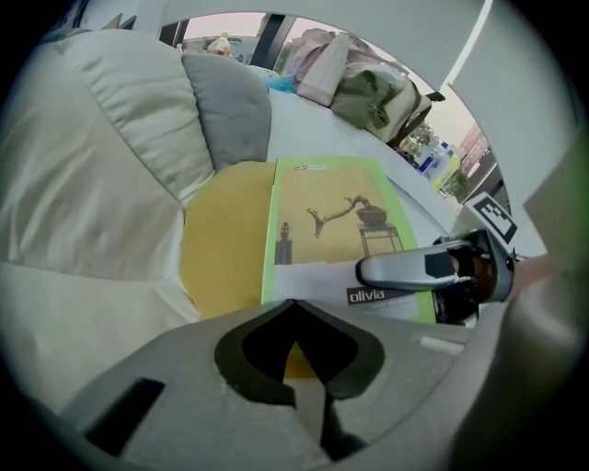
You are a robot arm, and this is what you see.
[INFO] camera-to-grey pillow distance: 21.6 cm
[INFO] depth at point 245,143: 26.4 cm
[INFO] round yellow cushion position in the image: 226,248
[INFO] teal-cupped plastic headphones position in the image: Not found
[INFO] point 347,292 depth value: 10.3 cm
